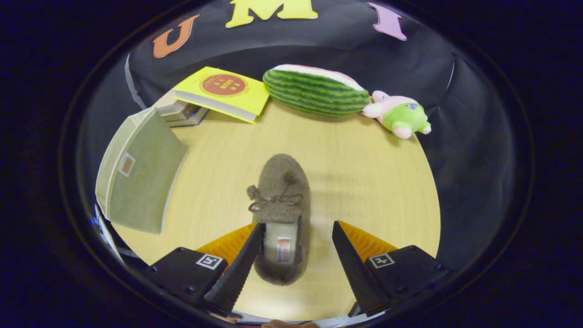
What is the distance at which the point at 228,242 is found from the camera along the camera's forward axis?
103 millimetres

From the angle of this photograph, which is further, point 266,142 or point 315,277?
point 266,142

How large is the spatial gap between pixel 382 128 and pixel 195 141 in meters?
0.550

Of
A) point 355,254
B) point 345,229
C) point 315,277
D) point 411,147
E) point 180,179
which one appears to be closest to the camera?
point 355,254

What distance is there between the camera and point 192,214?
25.3 cm

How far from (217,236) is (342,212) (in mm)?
250

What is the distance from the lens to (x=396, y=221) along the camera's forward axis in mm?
255

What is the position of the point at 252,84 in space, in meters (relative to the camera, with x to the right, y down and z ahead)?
(-0.139, -0.313, 0.388)

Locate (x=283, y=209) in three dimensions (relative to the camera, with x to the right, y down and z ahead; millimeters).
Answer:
(-16, 57, 182)

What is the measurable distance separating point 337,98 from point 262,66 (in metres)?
0.416

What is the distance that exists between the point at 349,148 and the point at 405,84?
599 millimetres

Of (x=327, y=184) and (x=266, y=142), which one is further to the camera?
(x=266, y=142)

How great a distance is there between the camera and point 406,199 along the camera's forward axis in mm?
278

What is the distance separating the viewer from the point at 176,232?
22.8 centimetres

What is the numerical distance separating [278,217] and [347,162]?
0.220m

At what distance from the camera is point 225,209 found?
265mm

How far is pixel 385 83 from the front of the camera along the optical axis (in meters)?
0.491

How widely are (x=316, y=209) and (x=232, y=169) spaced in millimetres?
201

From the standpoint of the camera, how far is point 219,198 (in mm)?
276

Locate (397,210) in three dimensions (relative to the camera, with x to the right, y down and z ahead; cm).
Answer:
(22.7, 10.4, 26.6)

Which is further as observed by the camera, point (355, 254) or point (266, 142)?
point (266, 142)

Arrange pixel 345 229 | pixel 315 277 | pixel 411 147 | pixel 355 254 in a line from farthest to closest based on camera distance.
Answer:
pixel 411 147 > pixel 315 277 > pixel 345 229 > pixel 355 254

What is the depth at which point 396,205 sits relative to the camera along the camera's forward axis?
0.892ft
